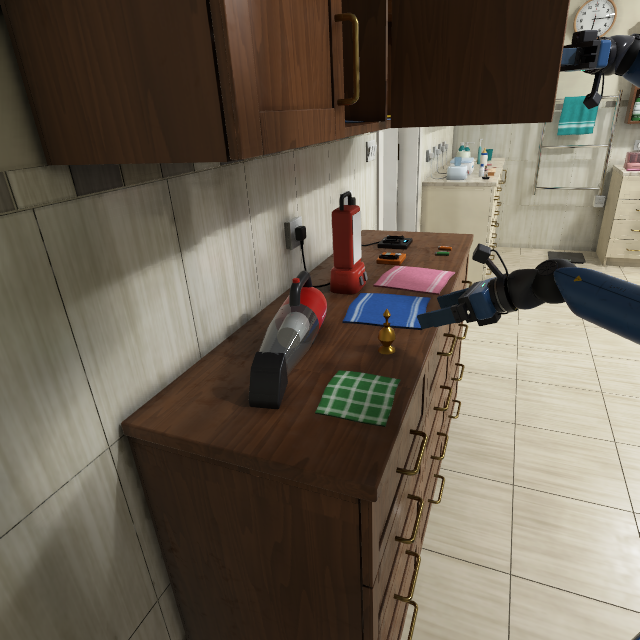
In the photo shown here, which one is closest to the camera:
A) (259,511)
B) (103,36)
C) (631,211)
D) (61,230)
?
(103,36)

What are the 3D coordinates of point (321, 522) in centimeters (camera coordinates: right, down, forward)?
(0.2, 32.5, 72.1)

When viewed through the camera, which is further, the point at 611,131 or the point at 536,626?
the point at 611,131

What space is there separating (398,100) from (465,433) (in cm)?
151.1

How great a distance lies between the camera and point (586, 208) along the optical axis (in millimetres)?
4225

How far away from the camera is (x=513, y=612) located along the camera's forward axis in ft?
4.338

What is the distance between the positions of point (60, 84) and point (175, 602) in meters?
1.055

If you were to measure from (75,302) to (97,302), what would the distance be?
0.041 meters

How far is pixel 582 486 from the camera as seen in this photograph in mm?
1735

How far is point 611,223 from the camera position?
150.34 inches

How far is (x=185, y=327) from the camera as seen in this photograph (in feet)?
3.130

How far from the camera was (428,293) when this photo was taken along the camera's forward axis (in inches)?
50.45

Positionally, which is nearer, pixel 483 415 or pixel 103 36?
pixel 103 36

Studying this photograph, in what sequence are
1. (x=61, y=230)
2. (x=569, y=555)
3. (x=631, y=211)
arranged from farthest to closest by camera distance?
1. (x=631, y=211)
2. (x=569, y=555)
3. (x=61, y=230)

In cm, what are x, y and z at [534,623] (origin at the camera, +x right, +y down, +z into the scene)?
(61.7, 87.2, 129.1)

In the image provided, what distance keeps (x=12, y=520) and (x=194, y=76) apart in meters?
0.651

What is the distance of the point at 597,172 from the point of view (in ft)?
13.376

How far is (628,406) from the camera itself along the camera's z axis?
2164 millimetres

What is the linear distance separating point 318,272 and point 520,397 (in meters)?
1.393

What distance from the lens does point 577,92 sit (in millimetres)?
3898

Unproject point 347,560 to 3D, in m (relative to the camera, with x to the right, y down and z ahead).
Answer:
(0.045, 0.394, 0.735)

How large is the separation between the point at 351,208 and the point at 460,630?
48.79 inches

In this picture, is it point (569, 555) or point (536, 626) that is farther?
point (569, 555)
